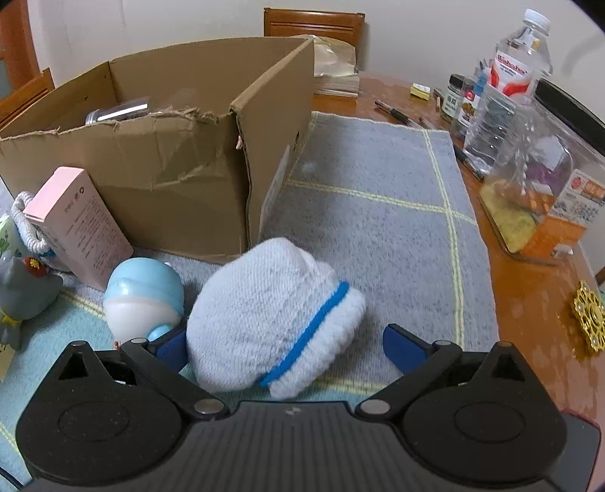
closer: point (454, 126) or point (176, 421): point (176, 421)
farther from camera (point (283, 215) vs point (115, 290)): point (283, 215)
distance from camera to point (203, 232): 15.3 centimetres
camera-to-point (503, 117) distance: 21.2 centimetres
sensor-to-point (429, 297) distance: 16.7 centimetres
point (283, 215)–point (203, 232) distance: 7.4 centimetres
